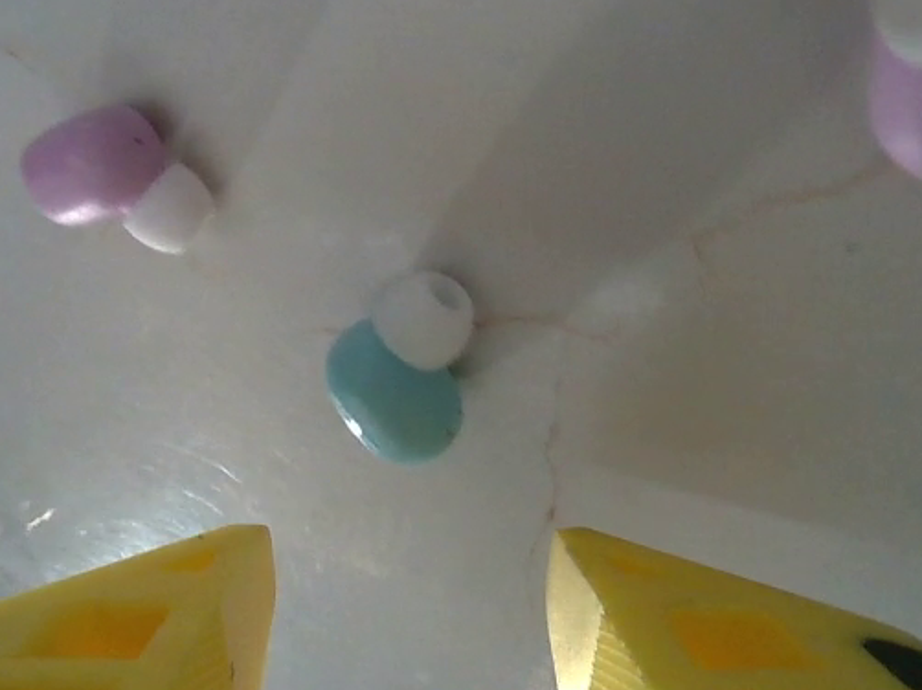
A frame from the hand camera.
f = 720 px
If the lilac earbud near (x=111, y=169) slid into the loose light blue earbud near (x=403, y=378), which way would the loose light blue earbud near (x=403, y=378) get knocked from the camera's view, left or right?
Right.
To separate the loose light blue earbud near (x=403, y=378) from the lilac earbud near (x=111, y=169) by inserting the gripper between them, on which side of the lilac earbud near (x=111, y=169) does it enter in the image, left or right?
Right.
